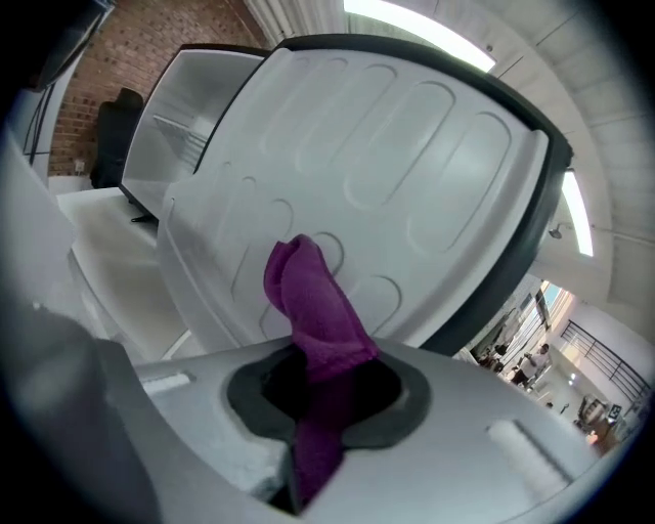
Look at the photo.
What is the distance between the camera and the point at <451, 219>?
9 centimetres
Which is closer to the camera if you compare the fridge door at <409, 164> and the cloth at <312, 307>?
the cloth
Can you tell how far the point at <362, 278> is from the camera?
12 centimetres
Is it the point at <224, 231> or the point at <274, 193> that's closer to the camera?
the point at <274, 193>
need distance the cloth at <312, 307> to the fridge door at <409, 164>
12 centimetres
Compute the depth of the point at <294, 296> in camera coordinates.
8 centimetres
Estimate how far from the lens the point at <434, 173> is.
9 centimetres
